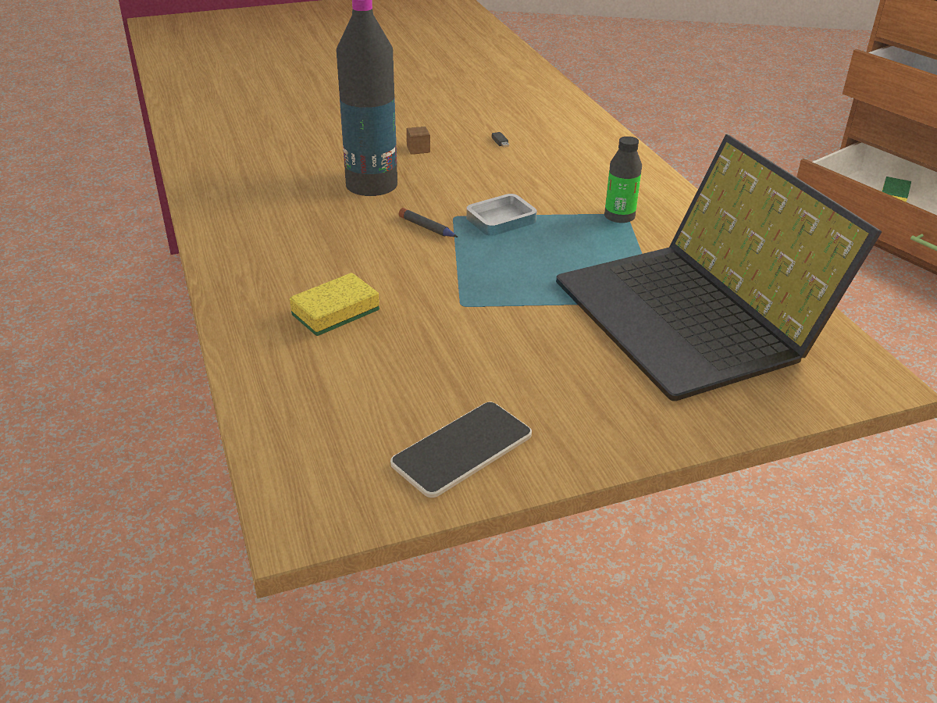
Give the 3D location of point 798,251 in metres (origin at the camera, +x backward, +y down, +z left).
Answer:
(-1.239, -0.130, -0.431)

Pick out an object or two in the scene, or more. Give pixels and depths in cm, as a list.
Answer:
- plug (500, 139): 174.2 cm
- phone (460, 449): 108.2 cm

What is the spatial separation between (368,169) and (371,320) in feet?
1.191

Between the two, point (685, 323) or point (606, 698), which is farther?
point (606, 698)

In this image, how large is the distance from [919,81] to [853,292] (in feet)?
1.833

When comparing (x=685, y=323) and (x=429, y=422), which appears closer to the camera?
(x=429, y=422)

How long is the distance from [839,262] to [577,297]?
34.4 cm

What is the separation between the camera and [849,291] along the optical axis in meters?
2.577

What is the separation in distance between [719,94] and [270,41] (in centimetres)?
209.8

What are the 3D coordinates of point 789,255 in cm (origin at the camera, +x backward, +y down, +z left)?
(-125.0, -12.6, -42.3)

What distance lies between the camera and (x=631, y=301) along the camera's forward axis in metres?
1.320

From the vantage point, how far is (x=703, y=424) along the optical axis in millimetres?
1134

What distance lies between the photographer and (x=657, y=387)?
1.184 metres

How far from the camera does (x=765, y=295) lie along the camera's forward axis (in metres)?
1.279

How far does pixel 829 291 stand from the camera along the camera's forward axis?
119.5cm

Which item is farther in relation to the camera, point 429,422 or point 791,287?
point 791,287

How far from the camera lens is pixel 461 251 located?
144.4 cm

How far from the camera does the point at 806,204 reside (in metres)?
1.233
